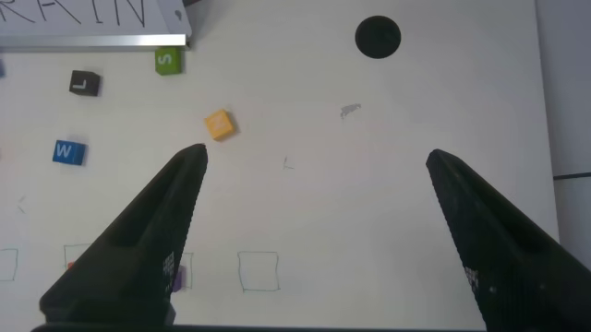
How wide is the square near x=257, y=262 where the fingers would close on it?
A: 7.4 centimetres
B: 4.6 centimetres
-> B
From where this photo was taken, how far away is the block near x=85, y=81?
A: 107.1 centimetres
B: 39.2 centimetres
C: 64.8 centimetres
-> B
